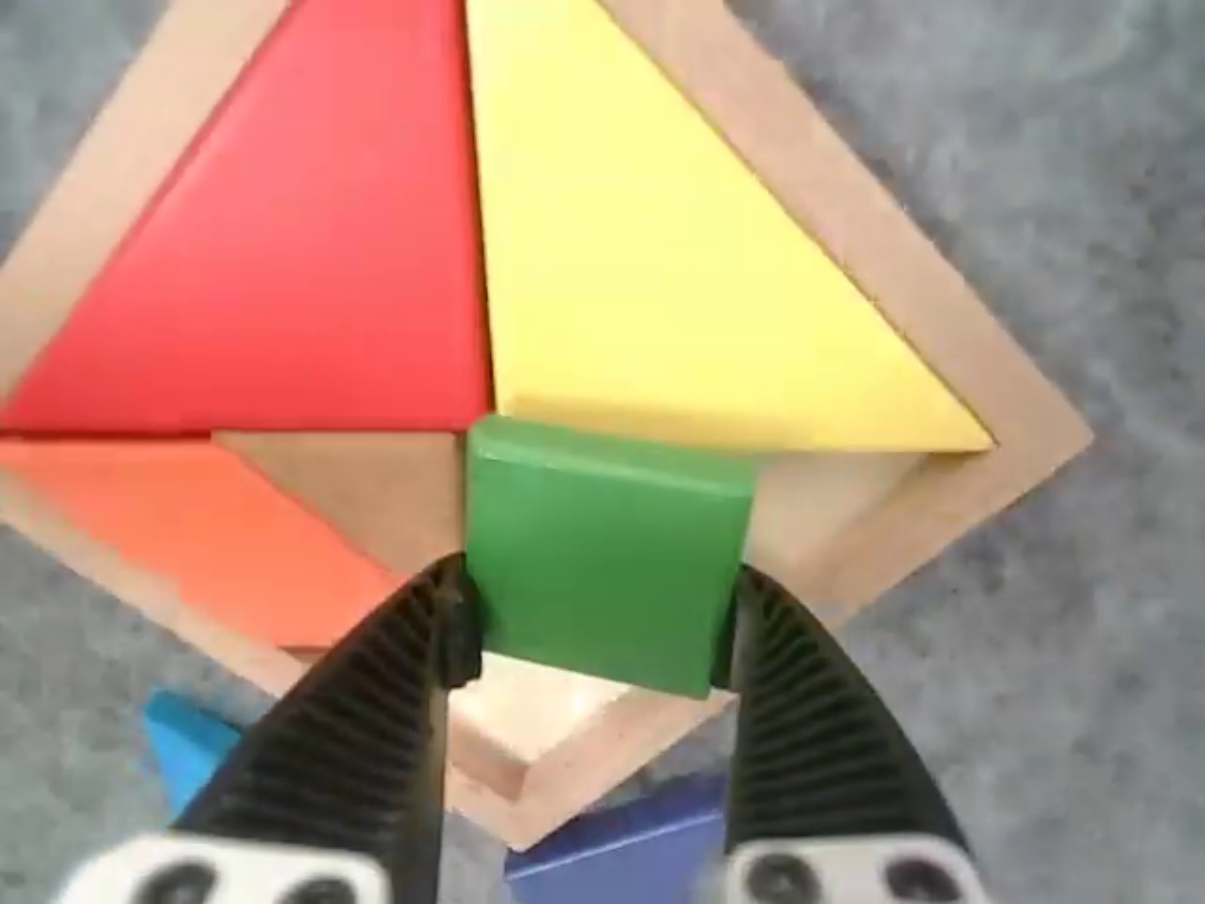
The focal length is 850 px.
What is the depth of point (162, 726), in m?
0.149
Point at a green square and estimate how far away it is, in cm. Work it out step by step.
Pixel: (599, 554)
Edges: (466, 535), (733, 580)
Span in the image = √((733 − 466)² + (580 − 535)²) = 271 px
True span ≈ 3.6 cm
Depth = focal length × true span / span in the image = 850 × 3.6 / 271 = 11.3 cm
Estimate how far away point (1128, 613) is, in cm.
14.9
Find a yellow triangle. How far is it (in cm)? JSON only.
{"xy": [659, 264], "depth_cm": 11.2}
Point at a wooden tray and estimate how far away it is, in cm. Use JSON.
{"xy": [1017, 443], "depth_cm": 12.3}
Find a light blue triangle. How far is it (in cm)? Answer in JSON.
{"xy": [185, 744], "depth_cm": 15.0}
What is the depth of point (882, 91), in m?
0.114
